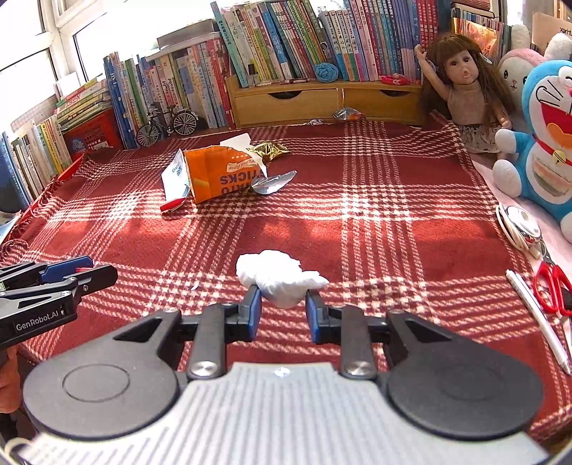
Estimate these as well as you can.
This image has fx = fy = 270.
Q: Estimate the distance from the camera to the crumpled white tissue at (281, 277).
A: 13.2 centimeters
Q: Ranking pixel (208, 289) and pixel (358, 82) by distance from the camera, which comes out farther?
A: pixel (358, 82)
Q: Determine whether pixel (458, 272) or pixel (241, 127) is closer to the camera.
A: pixel (458, 272)
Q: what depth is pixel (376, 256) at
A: 25.9 centimeters
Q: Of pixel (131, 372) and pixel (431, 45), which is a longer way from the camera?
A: pixel (431, 45)
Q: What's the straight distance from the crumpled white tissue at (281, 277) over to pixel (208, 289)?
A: 15.1 centimeters
